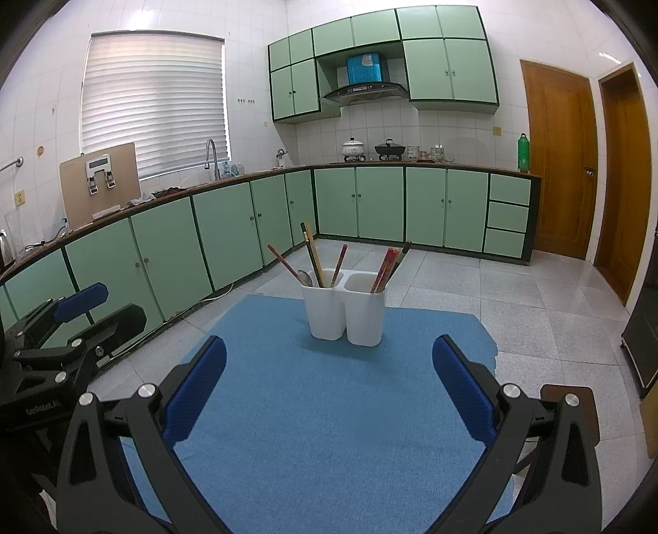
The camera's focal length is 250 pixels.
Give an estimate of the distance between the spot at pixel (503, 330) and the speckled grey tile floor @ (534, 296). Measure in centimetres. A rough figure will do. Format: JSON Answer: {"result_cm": 54}
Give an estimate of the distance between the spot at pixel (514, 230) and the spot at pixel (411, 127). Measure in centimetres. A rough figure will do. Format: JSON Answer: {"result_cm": 142}
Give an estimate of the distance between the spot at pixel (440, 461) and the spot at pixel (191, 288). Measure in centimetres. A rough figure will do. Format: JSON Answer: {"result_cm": 162}
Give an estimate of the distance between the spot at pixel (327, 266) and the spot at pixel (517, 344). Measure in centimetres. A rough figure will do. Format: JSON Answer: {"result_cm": 149}
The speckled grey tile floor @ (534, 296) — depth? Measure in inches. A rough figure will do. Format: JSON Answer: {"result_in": 51}
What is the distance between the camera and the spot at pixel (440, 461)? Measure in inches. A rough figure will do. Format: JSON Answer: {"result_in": 9}
